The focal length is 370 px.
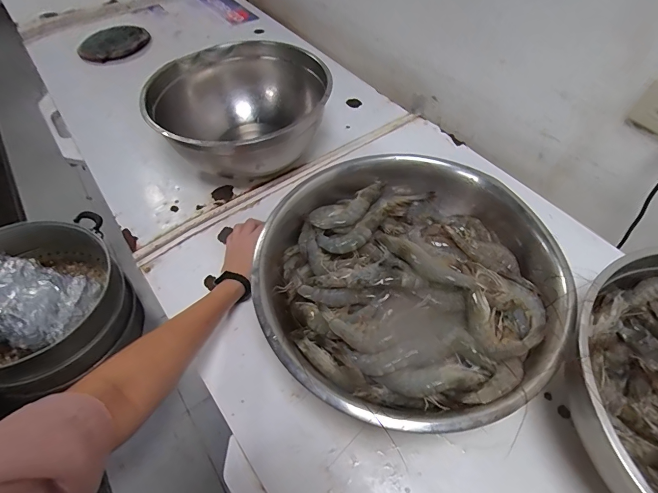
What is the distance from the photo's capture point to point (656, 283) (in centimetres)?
45.6

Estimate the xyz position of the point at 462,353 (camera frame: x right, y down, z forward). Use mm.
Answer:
(143, 114, 395)

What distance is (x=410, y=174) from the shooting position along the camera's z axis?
1.858 ft

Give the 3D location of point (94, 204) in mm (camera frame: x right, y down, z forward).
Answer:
(-1383, -251, 2286)

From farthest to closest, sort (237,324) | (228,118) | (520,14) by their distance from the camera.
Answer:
(228,118), (520,14), (237,324)

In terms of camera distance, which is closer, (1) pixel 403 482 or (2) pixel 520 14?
(1) pixel 403 482

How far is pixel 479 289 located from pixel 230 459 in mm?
366

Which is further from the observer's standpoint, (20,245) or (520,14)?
(20,245)

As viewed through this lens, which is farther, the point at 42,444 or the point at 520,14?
the point at 520,14

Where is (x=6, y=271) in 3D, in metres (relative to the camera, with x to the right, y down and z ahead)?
(-1.112, 0.086, 1.348)

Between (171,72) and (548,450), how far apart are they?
916mm

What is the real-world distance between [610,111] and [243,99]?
709 millimetres

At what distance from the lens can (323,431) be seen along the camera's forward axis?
470 millimetres

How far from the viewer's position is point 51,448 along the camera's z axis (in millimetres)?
273

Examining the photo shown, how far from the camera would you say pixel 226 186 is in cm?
74.0

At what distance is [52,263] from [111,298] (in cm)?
48.1

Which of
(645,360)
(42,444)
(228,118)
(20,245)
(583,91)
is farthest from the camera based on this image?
(20,245)

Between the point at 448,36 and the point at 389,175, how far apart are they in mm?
502

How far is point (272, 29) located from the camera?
47.38 inches

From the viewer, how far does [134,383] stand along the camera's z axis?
0.373 m

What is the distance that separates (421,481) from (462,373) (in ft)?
0.516

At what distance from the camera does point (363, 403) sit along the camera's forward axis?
0.364 metres

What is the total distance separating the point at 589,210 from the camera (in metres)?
0.688
